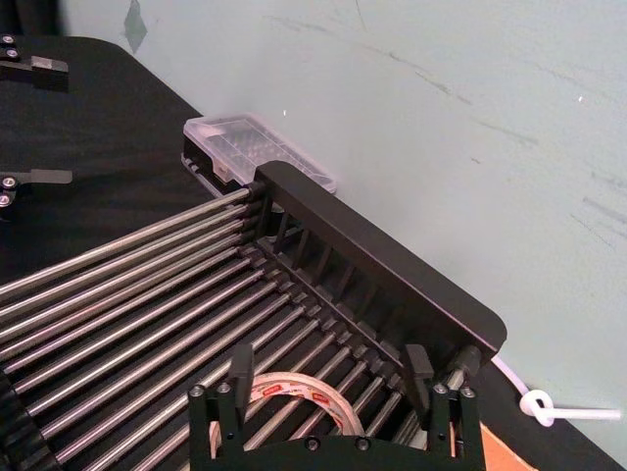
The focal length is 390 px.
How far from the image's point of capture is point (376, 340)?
299mm

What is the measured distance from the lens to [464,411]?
0.147 metres

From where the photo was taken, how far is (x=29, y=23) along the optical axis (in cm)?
73.9

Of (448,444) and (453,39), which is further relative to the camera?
(453,39)

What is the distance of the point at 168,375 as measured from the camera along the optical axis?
0.243 m

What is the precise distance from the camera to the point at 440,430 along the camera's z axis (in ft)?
0.472

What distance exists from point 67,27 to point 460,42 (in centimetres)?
86.4

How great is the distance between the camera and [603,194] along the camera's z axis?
24.6 centimetres

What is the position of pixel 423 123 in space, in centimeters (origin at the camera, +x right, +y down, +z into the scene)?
(8.9, -9.7, 31.6)

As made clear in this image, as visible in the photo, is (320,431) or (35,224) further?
(35,224)

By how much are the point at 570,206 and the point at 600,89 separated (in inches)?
2.92

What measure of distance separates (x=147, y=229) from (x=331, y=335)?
6.12 inches

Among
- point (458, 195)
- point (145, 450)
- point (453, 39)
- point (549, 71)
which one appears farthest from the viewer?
point (458, 195)

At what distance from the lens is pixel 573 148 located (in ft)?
0.816

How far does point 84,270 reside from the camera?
23.0cm

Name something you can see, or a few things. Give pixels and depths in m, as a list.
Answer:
- white tape [294,390]: 0.245 m

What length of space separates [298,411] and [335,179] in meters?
0.236

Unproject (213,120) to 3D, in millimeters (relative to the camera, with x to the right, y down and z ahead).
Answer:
(-114, -134, 426)
